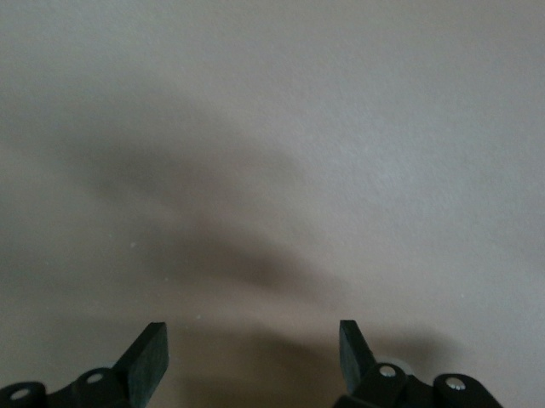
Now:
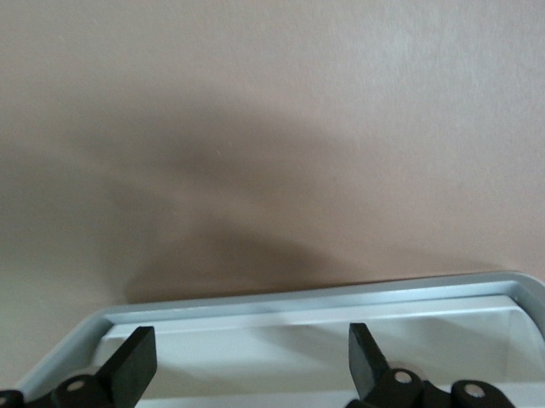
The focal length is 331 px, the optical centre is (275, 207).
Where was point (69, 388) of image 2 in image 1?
on the gripper
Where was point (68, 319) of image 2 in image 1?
out of view
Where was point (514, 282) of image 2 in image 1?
out of view
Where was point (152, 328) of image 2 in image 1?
on the gripper
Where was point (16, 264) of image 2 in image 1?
out of view
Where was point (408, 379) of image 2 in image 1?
on the gripper
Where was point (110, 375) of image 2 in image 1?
on the gripper
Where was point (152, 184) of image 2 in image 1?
out of view
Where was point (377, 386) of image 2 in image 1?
on the gripper
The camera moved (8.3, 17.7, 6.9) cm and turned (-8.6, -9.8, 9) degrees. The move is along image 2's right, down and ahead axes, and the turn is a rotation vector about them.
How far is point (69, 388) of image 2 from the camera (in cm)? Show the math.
In image 1: it moves with the camera, so can't triangulate
Depth by eye ≈ 10.1 cm
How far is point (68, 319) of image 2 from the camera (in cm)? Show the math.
In image 1: out of view, so can't triangulate
Depth by eye ≈ 25.0 cm
